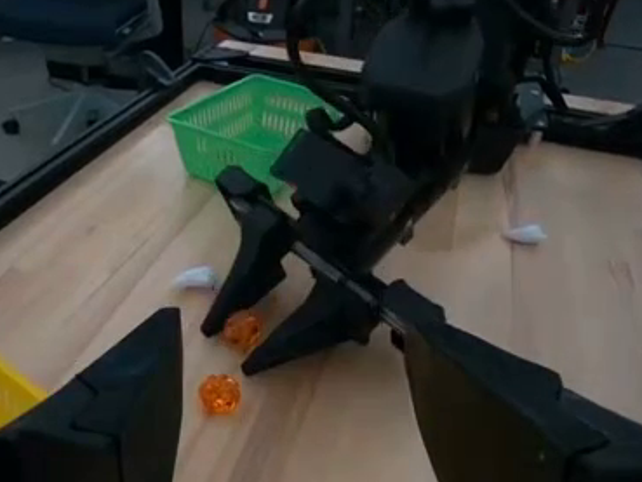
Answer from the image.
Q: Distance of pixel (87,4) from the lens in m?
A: 2.06
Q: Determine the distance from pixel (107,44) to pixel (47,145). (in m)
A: 0.52
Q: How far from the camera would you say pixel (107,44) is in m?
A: 1.97
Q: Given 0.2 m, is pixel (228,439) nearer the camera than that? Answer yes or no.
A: No
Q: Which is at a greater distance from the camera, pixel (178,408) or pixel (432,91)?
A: pixel (432,91)
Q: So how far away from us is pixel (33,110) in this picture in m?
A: 2.47
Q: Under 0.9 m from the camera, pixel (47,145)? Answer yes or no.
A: No
